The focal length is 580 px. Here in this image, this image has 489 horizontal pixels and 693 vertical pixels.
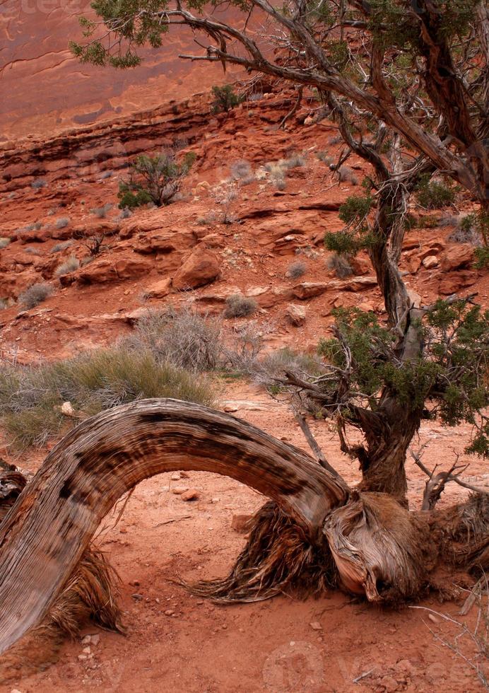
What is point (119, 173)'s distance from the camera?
2416 cm

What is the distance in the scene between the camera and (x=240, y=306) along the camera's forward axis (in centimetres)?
1265

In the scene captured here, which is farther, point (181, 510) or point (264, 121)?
point (264, 121)

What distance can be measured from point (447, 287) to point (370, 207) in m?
8.23

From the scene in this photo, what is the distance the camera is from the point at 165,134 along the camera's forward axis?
25.1m

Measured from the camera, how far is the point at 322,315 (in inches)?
482

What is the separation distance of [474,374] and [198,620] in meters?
2.22

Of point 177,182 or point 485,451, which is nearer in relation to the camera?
point 485,451

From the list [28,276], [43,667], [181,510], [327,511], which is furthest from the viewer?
[28,276]

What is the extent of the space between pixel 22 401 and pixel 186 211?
33.3 ft

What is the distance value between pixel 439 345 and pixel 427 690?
2224 mm

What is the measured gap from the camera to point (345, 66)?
388 cm

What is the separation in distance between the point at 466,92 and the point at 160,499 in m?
3.59

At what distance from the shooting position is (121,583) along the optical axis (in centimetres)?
308

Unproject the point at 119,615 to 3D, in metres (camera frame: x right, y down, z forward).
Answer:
(-0.59, 1.27, 2.71)

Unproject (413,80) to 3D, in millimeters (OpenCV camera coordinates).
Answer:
(1432, -2251, 4867)

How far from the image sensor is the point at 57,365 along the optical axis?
8102 millimetres

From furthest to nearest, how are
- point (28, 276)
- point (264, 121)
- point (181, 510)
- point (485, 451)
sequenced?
point (264, 121) > point (28, 276) > point (181, 510) > point (485, 451)

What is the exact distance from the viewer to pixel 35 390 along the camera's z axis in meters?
7.37

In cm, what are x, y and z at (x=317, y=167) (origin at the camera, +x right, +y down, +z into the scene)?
(220, -540, 1733)

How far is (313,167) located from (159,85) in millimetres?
15308

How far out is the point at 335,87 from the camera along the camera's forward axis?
3.24 meters

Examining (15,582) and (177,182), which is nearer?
(15,582)
